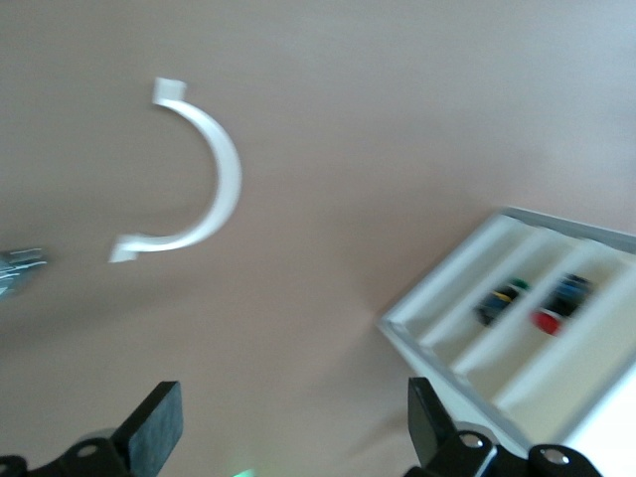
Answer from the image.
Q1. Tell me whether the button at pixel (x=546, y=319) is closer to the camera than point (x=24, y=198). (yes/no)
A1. No

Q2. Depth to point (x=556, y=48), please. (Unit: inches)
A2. 22.4 in.

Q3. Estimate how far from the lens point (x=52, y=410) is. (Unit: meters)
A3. The depth is 0.451 m.

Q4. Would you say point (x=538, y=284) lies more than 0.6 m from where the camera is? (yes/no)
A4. No

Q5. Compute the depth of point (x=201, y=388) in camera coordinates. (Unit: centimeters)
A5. The camera is 52.1 cm from point (x=201, y=388).

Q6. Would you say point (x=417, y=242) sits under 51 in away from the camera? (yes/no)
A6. Yes

